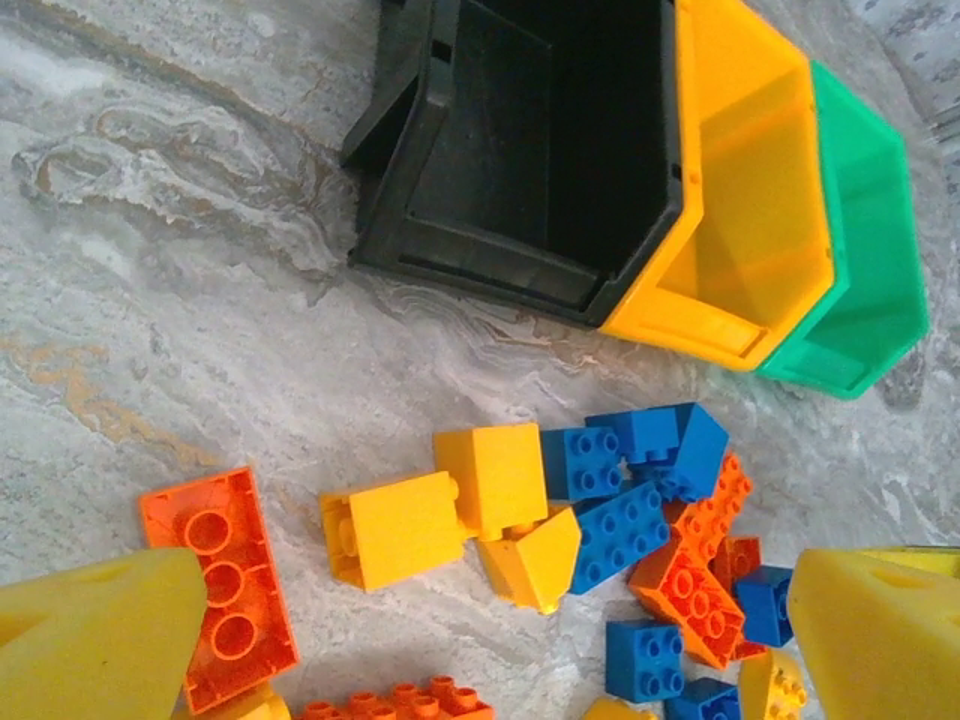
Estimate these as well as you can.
What's the lateral misalignment of the yellow-orange bin near (741,266) relative to the jaws, in meters? right by 0.144
How far does the TCP still need to travel forward to reach the level of the yellow brick near (495,464), in meters? Just the number. 0.117
Teleop check — nudging the hand 0.39 m forward, would it still be short of the yellow-orange bin near (741,266)? True or false? false
